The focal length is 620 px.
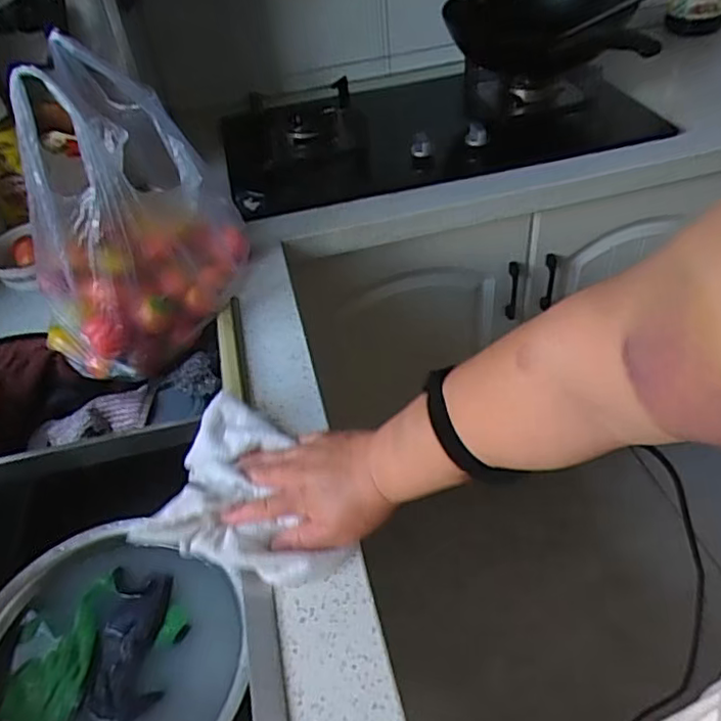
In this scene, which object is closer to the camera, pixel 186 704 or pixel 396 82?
pixel 186 704

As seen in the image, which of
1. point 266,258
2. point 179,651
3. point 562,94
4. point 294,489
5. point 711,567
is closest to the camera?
point 294,489

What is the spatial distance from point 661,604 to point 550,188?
2.752ft

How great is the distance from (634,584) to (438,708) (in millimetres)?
458

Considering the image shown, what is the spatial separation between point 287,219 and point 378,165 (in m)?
0.22

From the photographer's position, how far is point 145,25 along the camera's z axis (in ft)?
3.78

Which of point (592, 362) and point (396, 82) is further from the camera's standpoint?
point (396, 82)

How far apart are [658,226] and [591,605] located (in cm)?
74.4

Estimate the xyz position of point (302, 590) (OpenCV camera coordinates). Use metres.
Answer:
(-0.048, 0.188, 0.510)

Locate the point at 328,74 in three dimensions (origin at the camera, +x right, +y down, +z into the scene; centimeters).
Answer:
(-7.9, -71.0, 153.7)

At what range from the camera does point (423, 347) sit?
117.3 cm

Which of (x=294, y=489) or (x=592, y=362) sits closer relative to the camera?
(x=592, y=362)

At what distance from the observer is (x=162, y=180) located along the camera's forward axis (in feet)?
2.92

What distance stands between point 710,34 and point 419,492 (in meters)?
1.47

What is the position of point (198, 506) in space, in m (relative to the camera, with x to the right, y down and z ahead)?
(-0.141, 0.128, 0.544)

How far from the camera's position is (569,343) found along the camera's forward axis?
12.97 inches

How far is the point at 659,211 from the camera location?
1107mm

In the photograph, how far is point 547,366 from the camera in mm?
343

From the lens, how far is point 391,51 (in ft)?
4.85

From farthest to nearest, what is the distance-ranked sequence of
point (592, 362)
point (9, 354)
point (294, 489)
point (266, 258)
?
point (266, 258) → point (9, 354) → point (294, 489) → point (592, 362)

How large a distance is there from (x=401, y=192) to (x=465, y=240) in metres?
0.13

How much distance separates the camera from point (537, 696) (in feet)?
3.82

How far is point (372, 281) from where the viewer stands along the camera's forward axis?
1.05m
